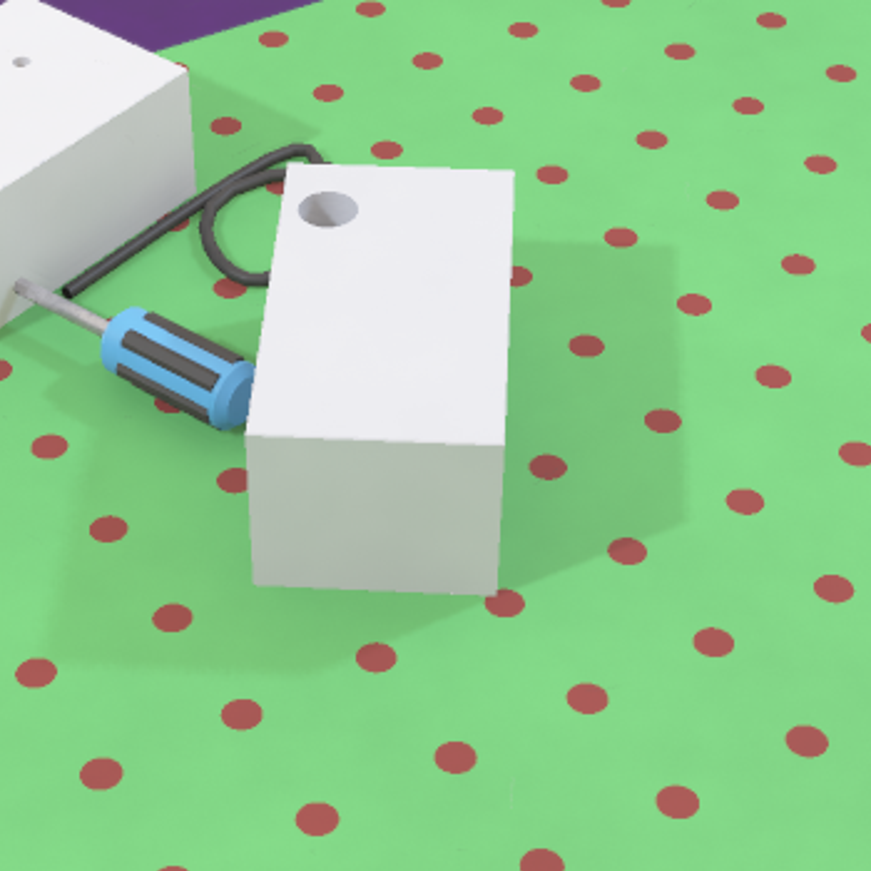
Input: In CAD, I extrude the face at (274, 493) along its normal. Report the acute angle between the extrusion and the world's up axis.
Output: 90 deg
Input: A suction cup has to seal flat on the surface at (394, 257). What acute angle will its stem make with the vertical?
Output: 0 deg
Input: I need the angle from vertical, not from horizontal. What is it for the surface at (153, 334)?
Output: 81 deg
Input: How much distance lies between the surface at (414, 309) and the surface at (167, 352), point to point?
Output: 9 cm
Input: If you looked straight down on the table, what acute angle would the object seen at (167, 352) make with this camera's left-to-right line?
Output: 36 deg
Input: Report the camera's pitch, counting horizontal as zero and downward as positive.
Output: 41 deg
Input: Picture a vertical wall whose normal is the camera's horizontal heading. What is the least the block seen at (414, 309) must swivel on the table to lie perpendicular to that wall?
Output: 2 deg
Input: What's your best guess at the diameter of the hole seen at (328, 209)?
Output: 2 cm
